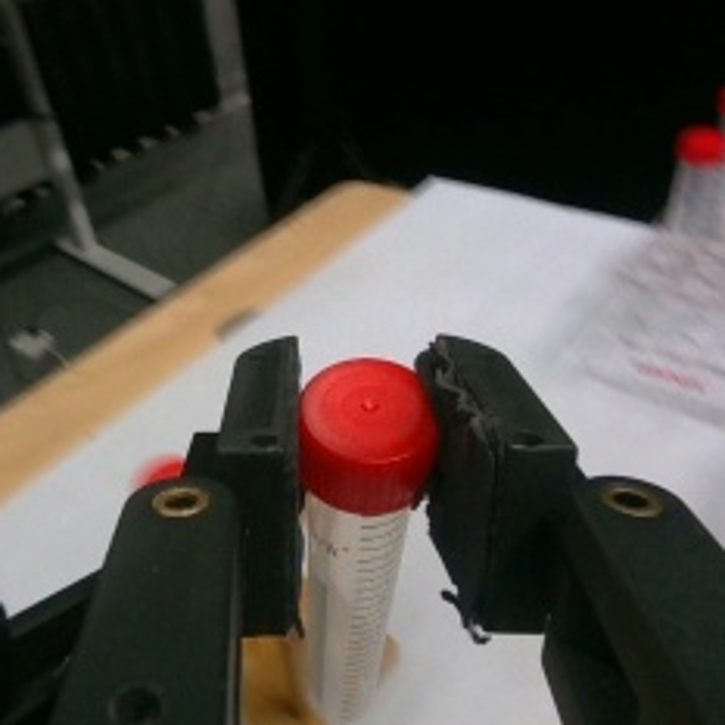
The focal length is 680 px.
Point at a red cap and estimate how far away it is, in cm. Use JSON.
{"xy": [368, 415], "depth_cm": 9.0}
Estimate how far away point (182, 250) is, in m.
1.847
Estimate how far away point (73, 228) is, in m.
1.798
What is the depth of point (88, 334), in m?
1.572
